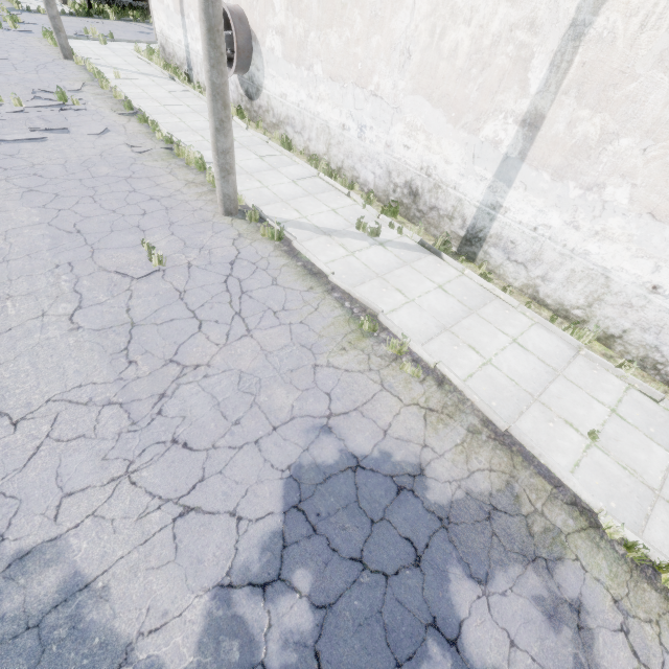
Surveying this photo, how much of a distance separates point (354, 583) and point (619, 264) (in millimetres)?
7226

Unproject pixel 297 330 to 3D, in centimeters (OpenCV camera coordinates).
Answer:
(-69, -7, 623)

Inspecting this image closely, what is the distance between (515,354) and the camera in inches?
261

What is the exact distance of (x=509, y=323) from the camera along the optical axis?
23.8 feet

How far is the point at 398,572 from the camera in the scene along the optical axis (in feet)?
12.6

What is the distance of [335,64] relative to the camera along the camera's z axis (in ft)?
31.9

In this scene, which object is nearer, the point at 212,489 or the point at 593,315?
the point at 212,489

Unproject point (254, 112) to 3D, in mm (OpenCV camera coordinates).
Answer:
(-3274, -9095, 13695)

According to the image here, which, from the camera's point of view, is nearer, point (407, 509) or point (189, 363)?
point (407, 509)

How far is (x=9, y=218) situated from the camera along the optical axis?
7.30 metres

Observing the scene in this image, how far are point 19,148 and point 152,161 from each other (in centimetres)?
350

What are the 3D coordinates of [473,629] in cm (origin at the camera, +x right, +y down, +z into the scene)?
(149, 317, 359)

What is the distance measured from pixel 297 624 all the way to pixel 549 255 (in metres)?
7.96

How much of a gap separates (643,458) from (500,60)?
7.73m

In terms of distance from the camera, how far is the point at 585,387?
6281 millimetres

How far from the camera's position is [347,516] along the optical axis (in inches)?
164

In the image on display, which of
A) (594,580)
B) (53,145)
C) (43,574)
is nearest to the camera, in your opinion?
(43,574)

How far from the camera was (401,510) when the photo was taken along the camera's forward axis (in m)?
4.32

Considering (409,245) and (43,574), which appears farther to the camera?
(409,245)

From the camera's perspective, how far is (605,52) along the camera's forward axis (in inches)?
217

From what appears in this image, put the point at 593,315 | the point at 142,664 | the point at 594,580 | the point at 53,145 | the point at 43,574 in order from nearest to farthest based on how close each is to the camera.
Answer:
the point at 142,664, the point at 43,574, the point at 594,580, the point at 593,315, the point at 53,145

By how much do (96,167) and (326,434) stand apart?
10.1 m

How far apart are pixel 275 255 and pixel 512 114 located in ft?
18.9
